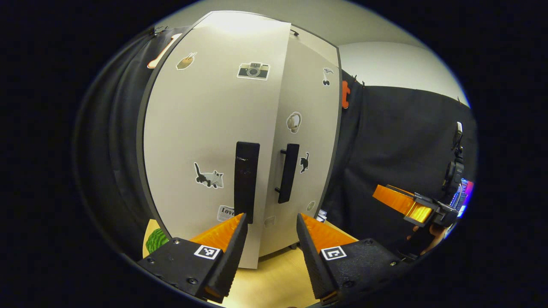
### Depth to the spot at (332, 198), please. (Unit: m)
1.085 metres

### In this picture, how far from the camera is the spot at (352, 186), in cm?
94.8 centimetres

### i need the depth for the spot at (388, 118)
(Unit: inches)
34.4 inches

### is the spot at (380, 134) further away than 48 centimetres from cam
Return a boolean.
true

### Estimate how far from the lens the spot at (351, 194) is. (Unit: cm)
94.6 centimetres

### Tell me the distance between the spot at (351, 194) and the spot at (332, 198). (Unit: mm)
195 millimetres

